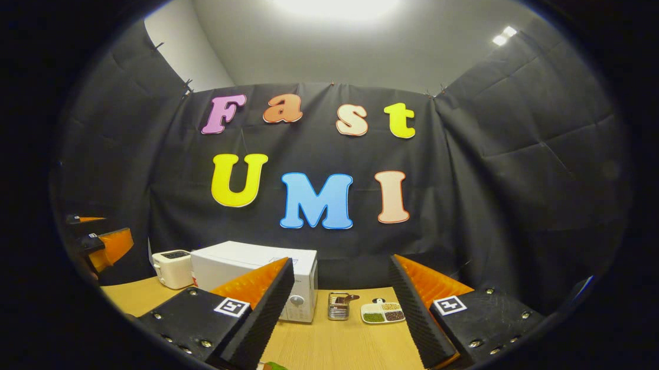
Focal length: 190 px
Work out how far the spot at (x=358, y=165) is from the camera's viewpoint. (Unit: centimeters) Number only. 93.4
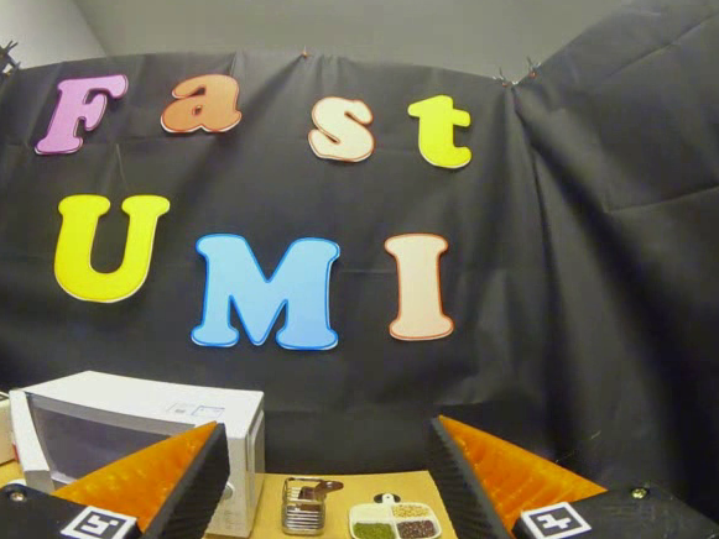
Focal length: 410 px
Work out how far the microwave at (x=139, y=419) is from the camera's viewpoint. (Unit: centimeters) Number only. 48.4
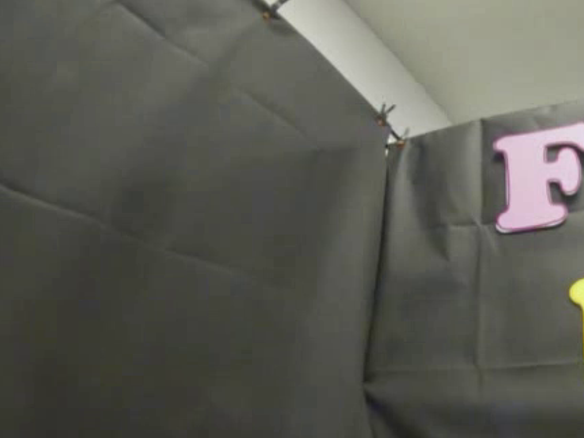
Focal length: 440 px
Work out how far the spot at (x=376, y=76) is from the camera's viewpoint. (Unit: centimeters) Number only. 240.1
